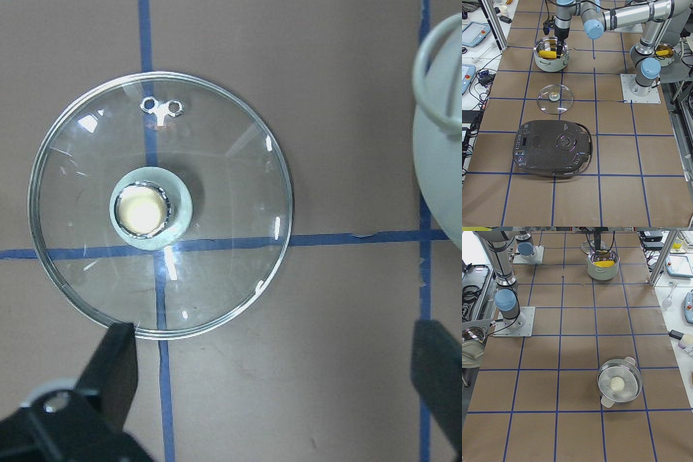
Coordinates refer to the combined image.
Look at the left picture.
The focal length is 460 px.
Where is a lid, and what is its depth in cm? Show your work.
Pixel: (212, 235)
Edges: (35, 161), (286, 249)
Span in the image = √((286 - 35)² + (249 - 161)²) = 266 px
Actual span ≈ 23.8 cm
Depth = focal length · actual span / span in the image = 460 · 23.8 / 266 = 41.2 cm
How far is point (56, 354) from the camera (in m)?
0.43
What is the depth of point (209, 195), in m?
0.41
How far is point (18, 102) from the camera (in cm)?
41.2
